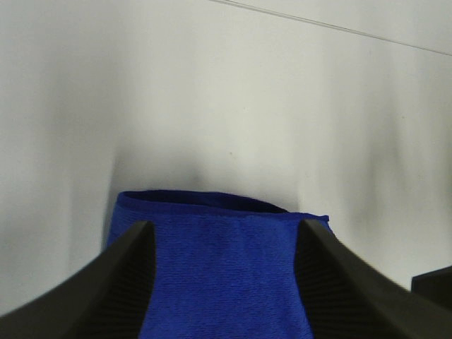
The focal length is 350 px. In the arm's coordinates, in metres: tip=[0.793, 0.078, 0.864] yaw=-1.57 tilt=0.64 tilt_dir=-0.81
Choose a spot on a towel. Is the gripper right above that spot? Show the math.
Towel: at (222, 268)
Where the gripper would land: (133, 212)
Error right in the image ≈ 0.052 m
Error up in the image ≈ -0.035 m
Image right, in the arm's axes = (cos(yaw), sin(yaw)) = (cos(-1.57), sin(-1.57)) = (0.001, -1.000)
Image up, in the arm's axes = (-sin(yaw), cos(yaw)) = (1.000, 0.001)
Move = error right × image right + error up × image up = 0.052 × (0.001, -1.000) + (-0.035) × (1.000, 0.001) = (-0.035, -0.052) m
Target = tip + move = (0.793, 0.078) + (-0.035, -0.052) = (0.758, 0.026) m
Length of the move = √((-0.035)² + (-0.052)²) = 0.063 m
Lined up (within 0.02 m)? 0.063 ≥ 0.02, so no
